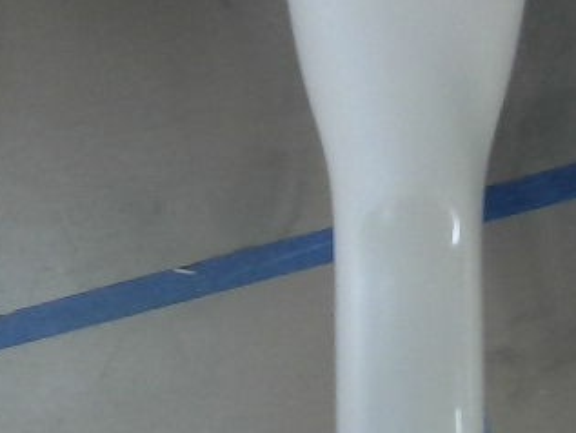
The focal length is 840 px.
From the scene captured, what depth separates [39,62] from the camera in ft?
0.708

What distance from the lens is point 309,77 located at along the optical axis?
0.133 m

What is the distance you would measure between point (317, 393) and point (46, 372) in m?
0.077

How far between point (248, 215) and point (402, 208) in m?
0.108

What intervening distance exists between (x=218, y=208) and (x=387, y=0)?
0.365 ft

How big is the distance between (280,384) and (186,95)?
0.085 m

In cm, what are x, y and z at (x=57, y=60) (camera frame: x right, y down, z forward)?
(-5.6, -3.8, 21.6)

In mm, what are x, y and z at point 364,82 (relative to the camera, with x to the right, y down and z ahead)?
(11, -19, 126)

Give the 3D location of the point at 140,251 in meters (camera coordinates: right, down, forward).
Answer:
(-0.039, 0.010, 0.230)

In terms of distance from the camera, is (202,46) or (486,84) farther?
(202,46)

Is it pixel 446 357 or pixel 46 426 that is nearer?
pixel 446 357

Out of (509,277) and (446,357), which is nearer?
(446,357)

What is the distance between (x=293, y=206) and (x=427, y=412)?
114 millimetres

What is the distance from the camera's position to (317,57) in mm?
131

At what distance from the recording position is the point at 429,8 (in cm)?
12.5

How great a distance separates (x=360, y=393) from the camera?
12.3 cm

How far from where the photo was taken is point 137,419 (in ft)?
0.798

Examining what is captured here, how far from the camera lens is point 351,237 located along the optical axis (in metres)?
0.126

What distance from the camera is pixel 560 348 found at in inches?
9.53

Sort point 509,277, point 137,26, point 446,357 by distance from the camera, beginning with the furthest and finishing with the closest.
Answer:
point 509,277, point 137,26, point 446,357

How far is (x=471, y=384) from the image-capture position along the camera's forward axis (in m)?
0.123

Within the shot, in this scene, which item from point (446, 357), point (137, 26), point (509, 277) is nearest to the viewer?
point (446, 357)

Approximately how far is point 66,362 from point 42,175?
5.3 centimetres
